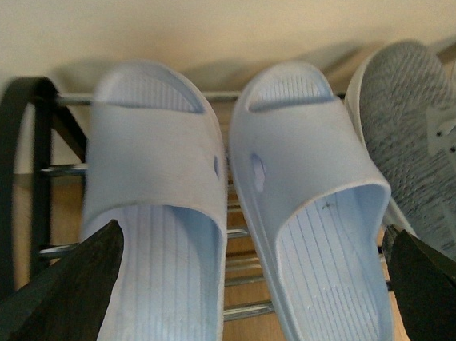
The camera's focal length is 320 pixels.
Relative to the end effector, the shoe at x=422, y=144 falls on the right.
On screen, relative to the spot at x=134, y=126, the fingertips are lower.
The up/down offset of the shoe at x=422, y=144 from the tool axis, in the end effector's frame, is 1.2 inches down.
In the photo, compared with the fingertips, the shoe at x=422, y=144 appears higher.
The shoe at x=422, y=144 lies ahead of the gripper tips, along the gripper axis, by 5.0 inches.
